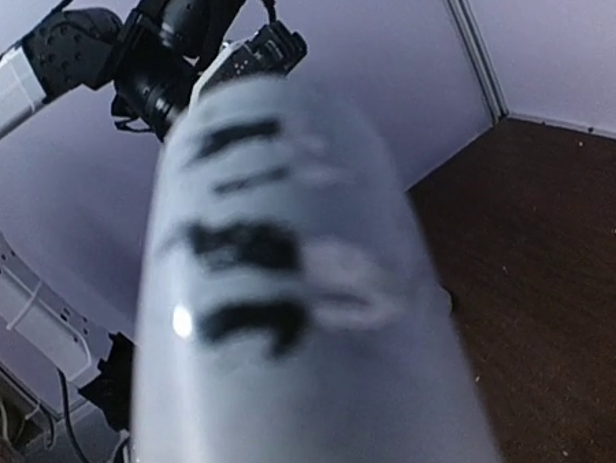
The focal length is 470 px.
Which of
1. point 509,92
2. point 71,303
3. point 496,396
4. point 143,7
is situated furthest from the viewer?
point 509,92

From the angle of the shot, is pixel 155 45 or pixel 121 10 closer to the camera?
pixel 155 45

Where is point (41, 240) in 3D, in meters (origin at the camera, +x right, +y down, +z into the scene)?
(-0.406, 0.019, 0.631)

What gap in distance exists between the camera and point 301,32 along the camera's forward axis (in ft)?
2.177

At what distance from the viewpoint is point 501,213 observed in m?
0.584

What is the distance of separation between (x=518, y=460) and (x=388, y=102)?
593 millimetres

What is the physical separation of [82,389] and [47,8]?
0.494m

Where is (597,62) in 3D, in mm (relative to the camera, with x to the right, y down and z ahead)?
(417, -242, 549)

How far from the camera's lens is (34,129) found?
58.1 centimetres

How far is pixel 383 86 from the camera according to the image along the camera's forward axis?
0.741 meters

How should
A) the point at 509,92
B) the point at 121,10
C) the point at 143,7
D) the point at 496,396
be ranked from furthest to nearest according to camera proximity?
1. the point at 509,92
2. the point at 121,10
3. the point at 496,396
4. the point at 143,7

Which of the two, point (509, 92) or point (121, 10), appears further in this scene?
point (509, 92)

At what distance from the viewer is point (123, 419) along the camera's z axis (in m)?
0.481

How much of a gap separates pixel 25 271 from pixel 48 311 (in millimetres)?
48

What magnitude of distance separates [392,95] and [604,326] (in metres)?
0.517

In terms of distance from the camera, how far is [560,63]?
2.021 feet

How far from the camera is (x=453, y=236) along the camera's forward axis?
60.3 cm

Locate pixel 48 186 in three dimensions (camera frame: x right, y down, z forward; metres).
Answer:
(-0.385, -0.059, 0.614)

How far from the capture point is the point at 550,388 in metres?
0.360

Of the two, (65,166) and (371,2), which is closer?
(65,166)

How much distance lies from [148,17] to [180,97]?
72 millimetres

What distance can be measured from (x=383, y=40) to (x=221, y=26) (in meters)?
0.465

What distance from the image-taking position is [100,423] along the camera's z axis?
64.3 cm
